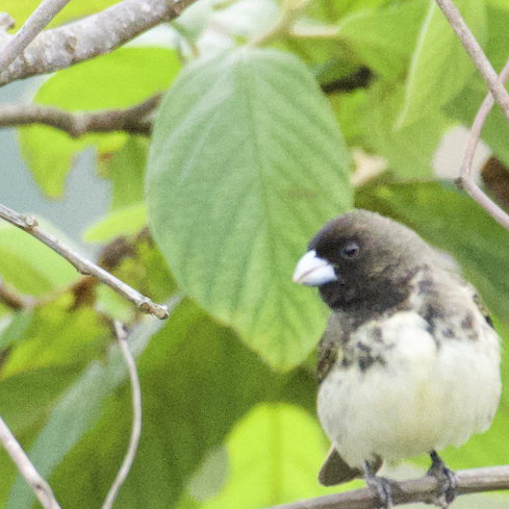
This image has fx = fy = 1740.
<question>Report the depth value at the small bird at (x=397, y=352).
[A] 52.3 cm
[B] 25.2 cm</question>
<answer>A</answer>
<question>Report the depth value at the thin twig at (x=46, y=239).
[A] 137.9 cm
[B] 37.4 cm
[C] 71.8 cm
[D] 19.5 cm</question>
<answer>B</answer>
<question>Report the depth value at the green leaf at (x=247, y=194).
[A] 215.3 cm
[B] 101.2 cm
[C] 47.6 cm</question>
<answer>C</answer>
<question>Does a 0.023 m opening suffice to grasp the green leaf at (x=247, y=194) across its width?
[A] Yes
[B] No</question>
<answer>B</answer>
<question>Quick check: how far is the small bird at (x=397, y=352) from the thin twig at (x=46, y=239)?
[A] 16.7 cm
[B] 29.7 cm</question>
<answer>A</answer>
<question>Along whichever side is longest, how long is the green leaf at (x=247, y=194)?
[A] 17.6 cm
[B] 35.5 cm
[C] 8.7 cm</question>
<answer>C</answer>
